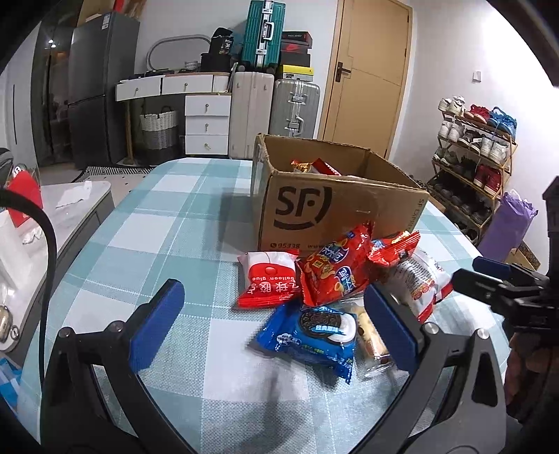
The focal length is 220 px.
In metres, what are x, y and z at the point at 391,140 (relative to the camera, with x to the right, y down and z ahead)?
(1.410, -0.940, 2.177)

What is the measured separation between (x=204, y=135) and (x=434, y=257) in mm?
1622

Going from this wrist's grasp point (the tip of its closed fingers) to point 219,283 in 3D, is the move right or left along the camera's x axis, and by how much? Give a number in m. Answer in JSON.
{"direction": "left", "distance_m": 0.054}

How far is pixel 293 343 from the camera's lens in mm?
138

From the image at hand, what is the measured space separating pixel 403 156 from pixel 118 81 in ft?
9.781

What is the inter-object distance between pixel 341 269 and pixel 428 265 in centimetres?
10.9

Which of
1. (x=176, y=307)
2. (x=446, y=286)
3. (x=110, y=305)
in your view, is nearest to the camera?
(x=176, y=307)

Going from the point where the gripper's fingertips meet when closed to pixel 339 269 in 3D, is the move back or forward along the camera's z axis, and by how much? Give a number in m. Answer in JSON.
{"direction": "forward", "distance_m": 0.047}

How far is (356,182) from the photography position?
0.191 metres

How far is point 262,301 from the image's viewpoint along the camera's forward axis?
7.04 inches

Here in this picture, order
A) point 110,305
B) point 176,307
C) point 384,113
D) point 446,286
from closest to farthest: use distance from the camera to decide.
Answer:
point 176,307, point 110,305, point 446,286, point 384,113

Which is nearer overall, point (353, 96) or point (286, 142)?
point (286, 142)

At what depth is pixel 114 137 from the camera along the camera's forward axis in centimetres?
136.7

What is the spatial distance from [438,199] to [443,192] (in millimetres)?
69

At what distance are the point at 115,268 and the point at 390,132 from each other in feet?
8.855

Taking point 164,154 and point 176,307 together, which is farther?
point 164,154

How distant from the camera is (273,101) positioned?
4.705 ft

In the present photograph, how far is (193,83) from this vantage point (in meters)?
1.254

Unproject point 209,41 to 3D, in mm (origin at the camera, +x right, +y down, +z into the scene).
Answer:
(-568, -1559, 1341)

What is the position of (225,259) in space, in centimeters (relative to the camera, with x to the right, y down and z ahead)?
(-5.4, 4.4, 23.2)

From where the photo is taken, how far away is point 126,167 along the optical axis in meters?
1.475

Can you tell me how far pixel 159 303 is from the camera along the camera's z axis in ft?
0.249

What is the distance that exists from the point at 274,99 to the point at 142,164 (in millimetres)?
1196

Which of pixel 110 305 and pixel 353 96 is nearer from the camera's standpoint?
pixel 110 305

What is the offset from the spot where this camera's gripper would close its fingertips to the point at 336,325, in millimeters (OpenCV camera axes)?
(48, 45, 14)

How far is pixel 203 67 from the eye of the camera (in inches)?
49.16

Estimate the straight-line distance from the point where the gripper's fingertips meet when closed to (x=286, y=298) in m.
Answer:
0.062
